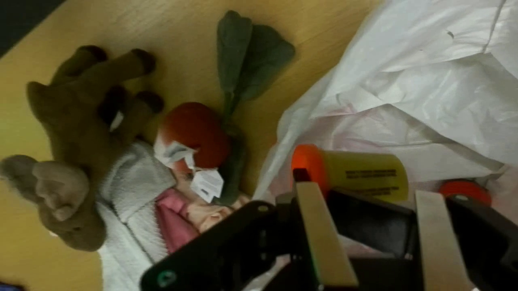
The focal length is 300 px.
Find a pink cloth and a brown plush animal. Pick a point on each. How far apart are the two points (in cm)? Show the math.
Pink cloth: at (179, 231), depth ≈ 36.1 cm
Brown plush animal: at (56, 183), depth ≈ 27.8 cm
Gap in the image plane ≈ 11.5 cm
Depth gap = 36.1 - 27.8 = 8.3 cm
Distance = √(gap in the image plane² + depth gap²) = √(11.5² + 8.3²) = 14.2 cm
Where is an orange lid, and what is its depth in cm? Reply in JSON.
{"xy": [306, 159], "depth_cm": 16.2}
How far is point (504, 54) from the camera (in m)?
0.254
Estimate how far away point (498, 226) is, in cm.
10.1
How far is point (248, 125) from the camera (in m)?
0.352
